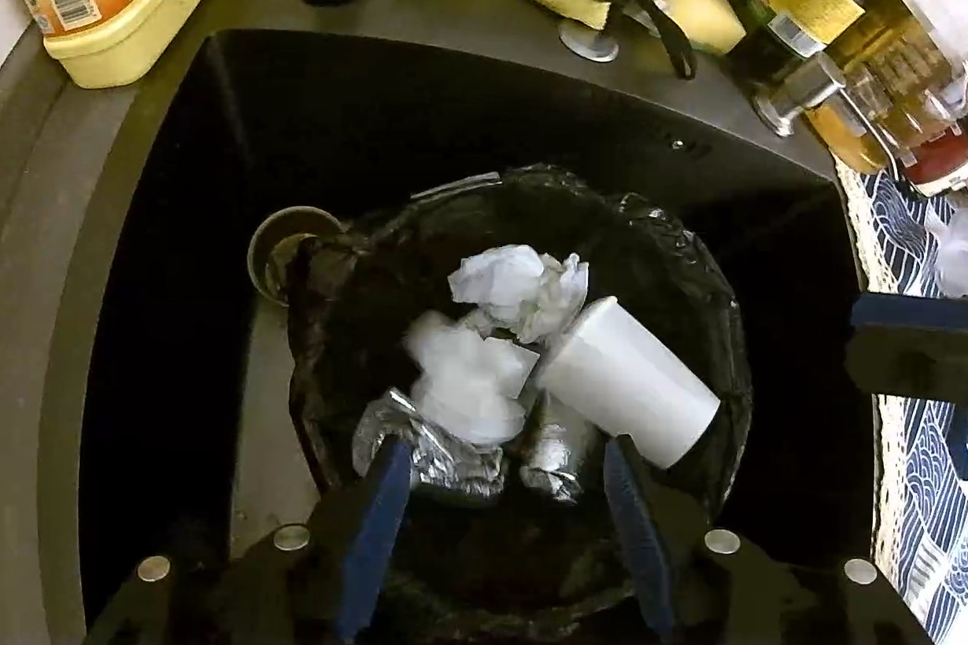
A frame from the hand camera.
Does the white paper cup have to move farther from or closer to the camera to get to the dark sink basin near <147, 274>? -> Closer.
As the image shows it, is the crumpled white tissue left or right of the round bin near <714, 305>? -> Left.
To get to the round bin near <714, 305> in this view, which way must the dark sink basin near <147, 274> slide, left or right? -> Right.
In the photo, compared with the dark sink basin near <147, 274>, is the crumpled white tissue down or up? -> Down.
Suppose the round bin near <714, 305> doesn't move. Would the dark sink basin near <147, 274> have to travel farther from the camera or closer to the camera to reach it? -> Farther.
